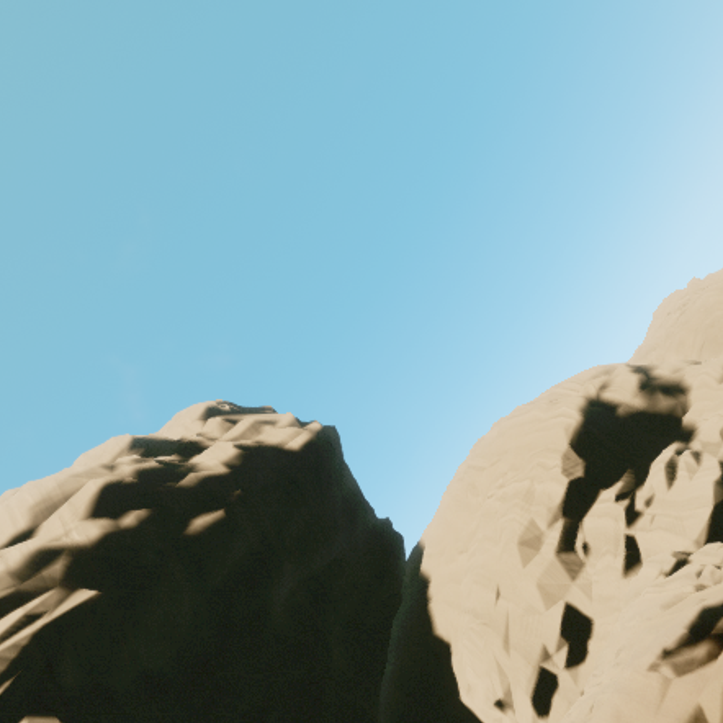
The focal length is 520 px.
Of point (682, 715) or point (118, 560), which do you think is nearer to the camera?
point (682, 715)

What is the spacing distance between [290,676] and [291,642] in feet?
5.36

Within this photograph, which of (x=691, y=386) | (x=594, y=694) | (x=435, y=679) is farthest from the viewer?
(x=691, y=386)

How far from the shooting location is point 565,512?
17.5m

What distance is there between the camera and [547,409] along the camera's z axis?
74.9 ft

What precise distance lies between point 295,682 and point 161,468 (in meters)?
14.8

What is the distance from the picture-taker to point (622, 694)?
9.26 metres

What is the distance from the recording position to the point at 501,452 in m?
22.5

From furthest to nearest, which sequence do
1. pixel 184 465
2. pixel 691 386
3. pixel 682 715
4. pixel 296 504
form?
pixel 184 465 → pixel 296 504 → pixel 691 386 → pixel 682 715

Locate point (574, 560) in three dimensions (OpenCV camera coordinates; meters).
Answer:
(7.32, 6.87, 16.59)

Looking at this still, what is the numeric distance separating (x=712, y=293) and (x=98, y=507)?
148 ft

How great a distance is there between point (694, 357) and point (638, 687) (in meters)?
37.7

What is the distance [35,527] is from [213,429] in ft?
47.7

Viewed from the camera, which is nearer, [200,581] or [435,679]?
[435,679]

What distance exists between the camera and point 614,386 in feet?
78.2

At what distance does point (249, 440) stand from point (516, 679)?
25573 millimetres

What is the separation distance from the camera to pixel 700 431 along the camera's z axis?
1994cm

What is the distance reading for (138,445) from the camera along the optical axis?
37.2m

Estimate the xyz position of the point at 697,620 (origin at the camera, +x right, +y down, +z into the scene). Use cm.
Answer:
(676, 524, 933)

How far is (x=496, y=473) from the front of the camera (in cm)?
2178

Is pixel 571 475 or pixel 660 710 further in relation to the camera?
pixel 571 475

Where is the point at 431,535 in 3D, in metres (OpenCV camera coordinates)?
(3.44, 8.69, 24.68)

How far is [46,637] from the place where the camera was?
63.7 feet
